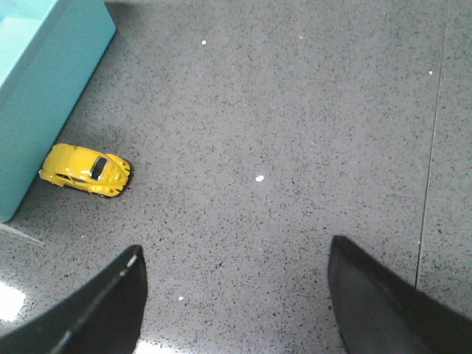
> On screen, must the yellow beetle move down or up to reach the blue box seen at (54, 40)?
Up.
> To line the gripper up with the yellow beetle along the image's horizontal axis, should it move left or right?
Left.
> From the camera's view, does the gripper sit left or right of the blue box seen at (54, 40)?
Right.
> gripper goes 0.6 meters forward, fingertips short of the blue box seen at (54, 40)? (Y/N)
N.
